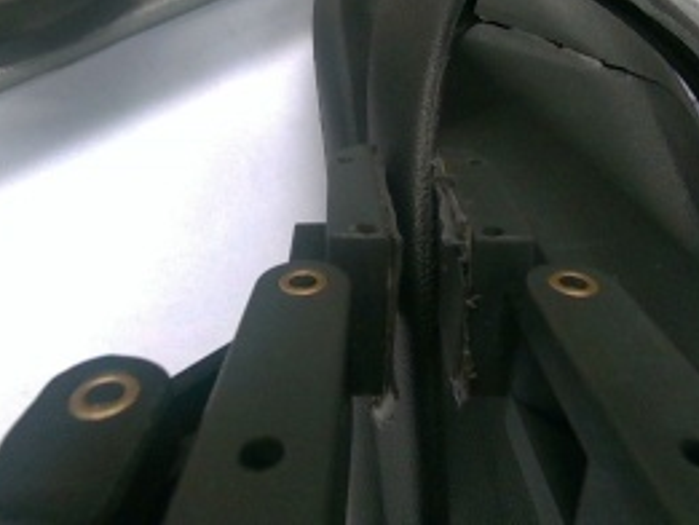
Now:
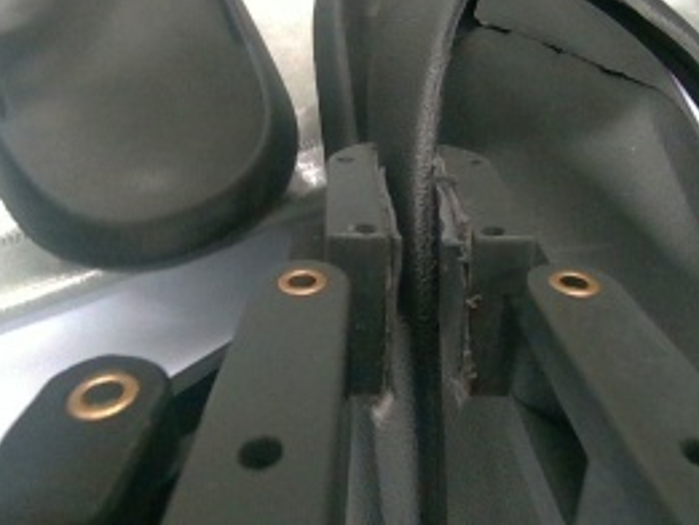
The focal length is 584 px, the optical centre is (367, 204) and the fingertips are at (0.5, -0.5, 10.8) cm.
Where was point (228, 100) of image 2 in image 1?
out of view
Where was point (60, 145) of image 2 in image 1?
out of view
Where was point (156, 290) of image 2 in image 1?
[45, 91]
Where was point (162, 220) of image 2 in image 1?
[23, 2]
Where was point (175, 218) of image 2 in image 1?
[34, 0]
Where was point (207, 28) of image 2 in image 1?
out of view
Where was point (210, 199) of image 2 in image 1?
out of view
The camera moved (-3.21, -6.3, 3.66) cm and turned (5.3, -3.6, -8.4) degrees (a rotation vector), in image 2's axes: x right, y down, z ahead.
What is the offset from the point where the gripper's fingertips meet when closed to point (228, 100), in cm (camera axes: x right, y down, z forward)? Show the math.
In image 1: out of view, so can't triangulate
Depth by eye: about 18.0 cm
Right of the camera = (x - centre x) * depth / focal length = (228 - 367) * 18.0 / 584 = -4.3 cm
Down from the camera = (y - centre y) * depth / focal length = (100 - 204) * 18.0 / 584 = -3.2 cm
From the fingertips = (right, down, depth) - fingertips = (-4.3, -3.2, 18.0) - (0.5, -0.5, 10.8) = (-4.8, -2.7, 7.2) cm
Between the fingers? no
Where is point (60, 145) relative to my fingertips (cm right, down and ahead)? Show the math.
In image 1: out of view, so can't triangulate
Depth by eye: about 16.9 cm
Right of the camera = (x - centre x) * depth / focal length = (60 - 367) * 16.9 / 584 = -8.9 cm
Down from the camera = (y - centre y) * depth / focal length = (145 - 204) * 16.9 / 584 = -1.7 cm
From the fingertips = (right, down, depth) - fingertips = (-8.9, -1.7, 16.9) - (0.5, -0.5, 10.8) = (-9.4, -1.2, 6.1) cm
Between the fingers? no
